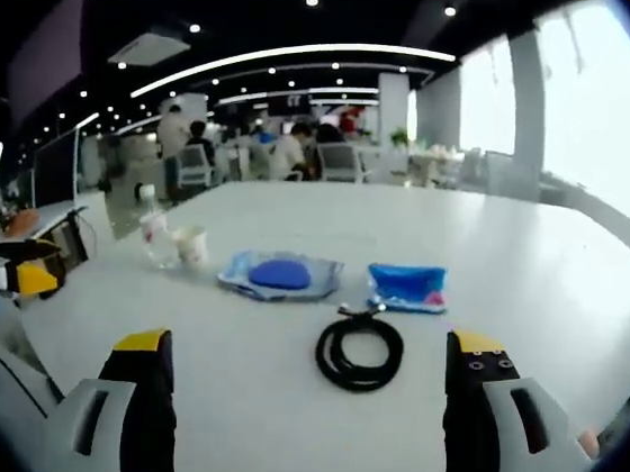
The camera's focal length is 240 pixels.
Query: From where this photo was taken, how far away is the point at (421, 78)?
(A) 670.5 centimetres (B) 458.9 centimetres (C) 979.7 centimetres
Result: (B)
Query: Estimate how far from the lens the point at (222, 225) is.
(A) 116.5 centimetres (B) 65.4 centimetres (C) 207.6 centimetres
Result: (B)
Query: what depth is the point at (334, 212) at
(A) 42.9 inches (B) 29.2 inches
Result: (B)
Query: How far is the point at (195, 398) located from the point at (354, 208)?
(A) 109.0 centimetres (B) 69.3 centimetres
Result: (B)
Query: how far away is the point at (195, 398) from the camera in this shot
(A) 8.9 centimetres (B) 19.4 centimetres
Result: (B)
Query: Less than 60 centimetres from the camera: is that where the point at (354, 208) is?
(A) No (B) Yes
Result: (A)
